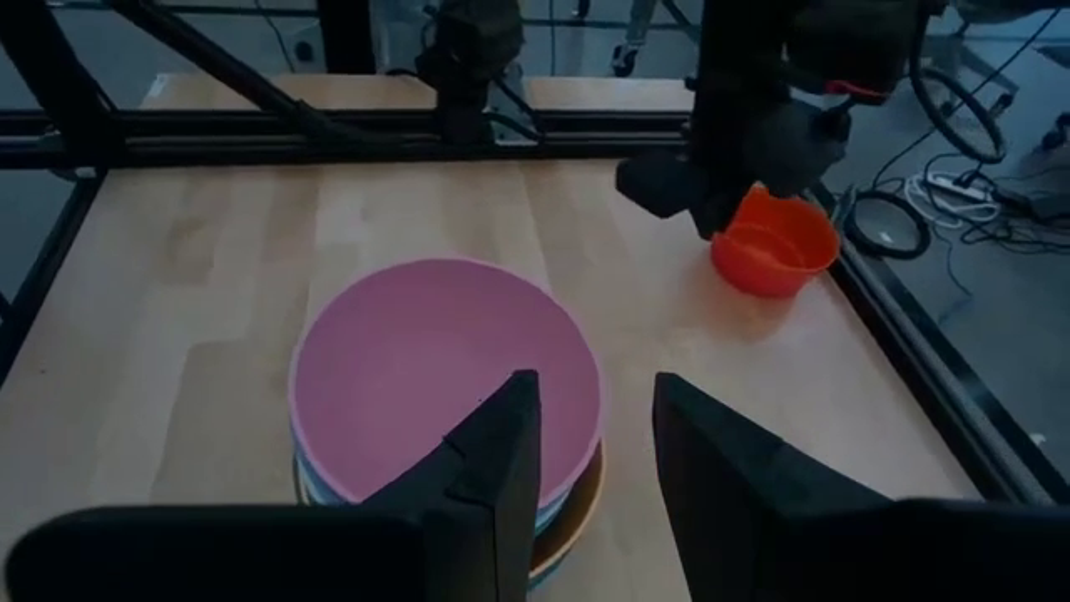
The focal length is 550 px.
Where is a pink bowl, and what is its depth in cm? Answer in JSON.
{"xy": [418, 341], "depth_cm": 31.8}
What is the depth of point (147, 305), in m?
0.450
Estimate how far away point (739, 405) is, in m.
0.454
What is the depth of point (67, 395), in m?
0.393
